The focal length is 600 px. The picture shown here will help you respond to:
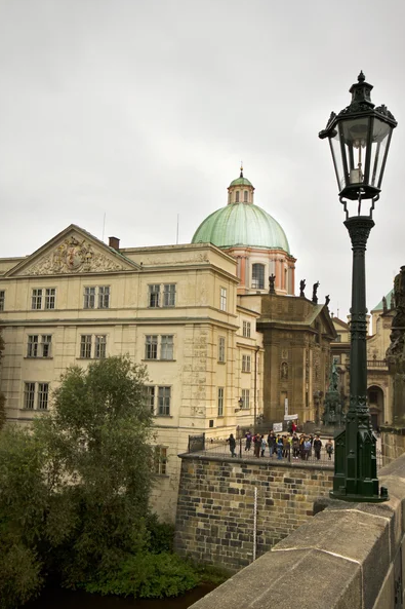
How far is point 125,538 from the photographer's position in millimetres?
27612

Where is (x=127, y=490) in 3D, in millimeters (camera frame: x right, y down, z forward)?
(-3464, 8590, 27599)

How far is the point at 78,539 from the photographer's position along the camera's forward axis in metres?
26.8

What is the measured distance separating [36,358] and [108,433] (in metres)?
13.9

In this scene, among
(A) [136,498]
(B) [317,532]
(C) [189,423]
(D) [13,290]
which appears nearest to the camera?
(B) [317,532]

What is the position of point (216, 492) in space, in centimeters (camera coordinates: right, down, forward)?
(73, 958, 3045)

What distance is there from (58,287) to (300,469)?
19576 mm

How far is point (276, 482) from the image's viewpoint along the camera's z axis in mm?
29183

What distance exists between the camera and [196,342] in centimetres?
3434

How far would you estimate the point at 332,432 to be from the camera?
43.7 m

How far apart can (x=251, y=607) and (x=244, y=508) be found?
2795 cm

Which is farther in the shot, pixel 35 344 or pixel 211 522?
pixel 35 344

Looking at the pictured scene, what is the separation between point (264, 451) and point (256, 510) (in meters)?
3.61

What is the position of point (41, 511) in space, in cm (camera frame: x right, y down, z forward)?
(-686, 883, 2542)

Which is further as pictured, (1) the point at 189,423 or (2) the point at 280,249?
(2) the point at 280,249

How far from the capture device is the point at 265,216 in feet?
194

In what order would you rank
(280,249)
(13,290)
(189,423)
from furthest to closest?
1. (280,249)
2. (13,290)
3. (189,423)

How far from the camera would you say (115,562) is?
2685 centimetres

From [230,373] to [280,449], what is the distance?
7.97 meters

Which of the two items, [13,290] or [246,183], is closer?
[13,290]

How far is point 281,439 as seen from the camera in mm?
32841

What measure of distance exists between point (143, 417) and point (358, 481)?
24.1m

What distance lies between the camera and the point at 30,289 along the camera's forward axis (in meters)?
39.7
